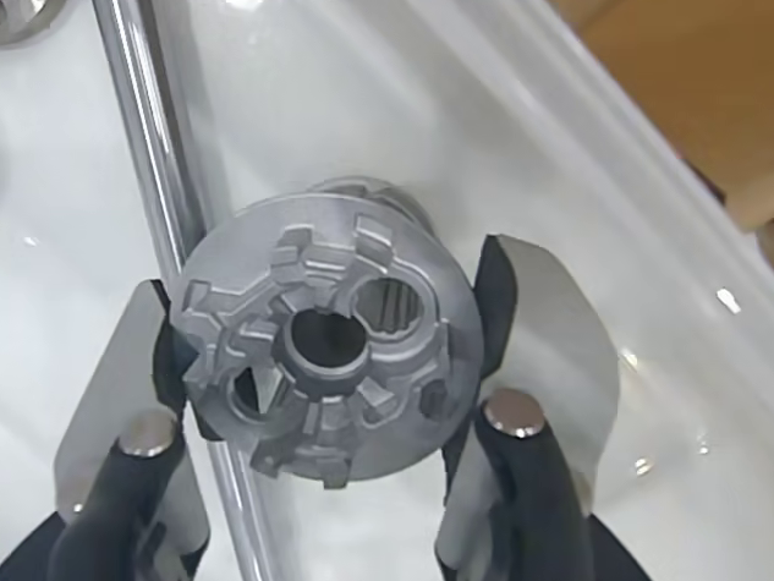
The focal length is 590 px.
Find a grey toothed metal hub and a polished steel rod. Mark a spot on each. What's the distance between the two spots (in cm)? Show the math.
Grey toothed metal hub: at (314, 299), depth ≈ 10.8 cm
Polished steel rod: at (153, 98), depth ≈ 14.4 cm
Gap across the image ≈ 6.2 cm
Depth gap = 14.4 − 10.8 = 3.6 cm
Distance = √(gap across the image² + depth gap²) = √(6.2² + 3.6²) = 7.2 cm
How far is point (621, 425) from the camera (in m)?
0.167
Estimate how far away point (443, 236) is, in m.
0.155
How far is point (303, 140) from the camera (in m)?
0.152
